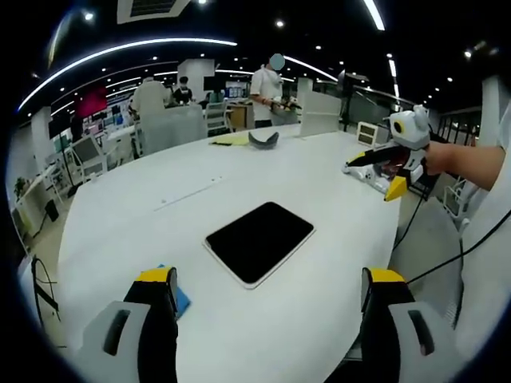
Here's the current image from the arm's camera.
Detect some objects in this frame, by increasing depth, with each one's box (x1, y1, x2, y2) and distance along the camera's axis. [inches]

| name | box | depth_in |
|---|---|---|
| blue cloth | [158, 264, 191, 319] | 8.9 |
| black tablet | [206, 202, 314, 287] | 13.8 |
| gray curved object | [248, 132, 279, 150] | 35.5 |
| office chair | [140, 105, 208, 156] | 37.2 |
| yellow flat object | [211, 135, 249, 146] | 40.0 |
| office chair | [204, 102, 232, 136] | 118.8 |

